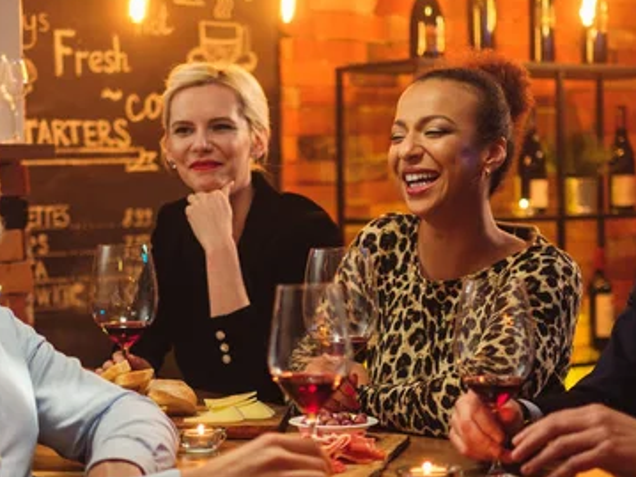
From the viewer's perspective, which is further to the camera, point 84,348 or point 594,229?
point 594,229

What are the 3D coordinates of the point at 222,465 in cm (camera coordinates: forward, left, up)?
(180, 12, -28)

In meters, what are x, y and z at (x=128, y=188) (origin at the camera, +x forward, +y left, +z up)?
(4.98, 0.65, 0.17)

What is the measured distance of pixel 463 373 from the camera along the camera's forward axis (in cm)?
195

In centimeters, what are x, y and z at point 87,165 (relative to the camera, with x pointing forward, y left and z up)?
(489, 77, 24)

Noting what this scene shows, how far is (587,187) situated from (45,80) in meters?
2.18

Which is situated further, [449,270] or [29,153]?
[29,153]

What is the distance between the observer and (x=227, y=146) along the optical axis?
3682 millimetres

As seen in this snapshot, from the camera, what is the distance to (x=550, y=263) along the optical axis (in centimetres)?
270

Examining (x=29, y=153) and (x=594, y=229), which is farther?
(x=594, y=229)

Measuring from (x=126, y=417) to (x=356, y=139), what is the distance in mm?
3357

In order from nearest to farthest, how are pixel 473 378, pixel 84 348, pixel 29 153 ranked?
pixel 473 378 < pixel 29 153 < pixel 84 348

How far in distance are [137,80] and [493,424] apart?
3252 mm

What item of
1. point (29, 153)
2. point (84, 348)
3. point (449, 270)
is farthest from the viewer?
point (84, 348)

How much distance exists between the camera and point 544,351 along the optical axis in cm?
255

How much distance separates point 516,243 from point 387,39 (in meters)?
2.82

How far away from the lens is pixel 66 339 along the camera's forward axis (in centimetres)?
478

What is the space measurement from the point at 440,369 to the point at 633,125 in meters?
3.78

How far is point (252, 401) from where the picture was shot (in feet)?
8.16

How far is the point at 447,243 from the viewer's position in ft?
9.40

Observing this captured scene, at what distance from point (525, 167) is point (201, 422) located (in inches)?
136

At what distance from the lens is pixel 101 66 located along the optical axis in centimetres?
491

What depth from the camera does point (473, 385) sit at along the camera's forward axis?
1.95 m
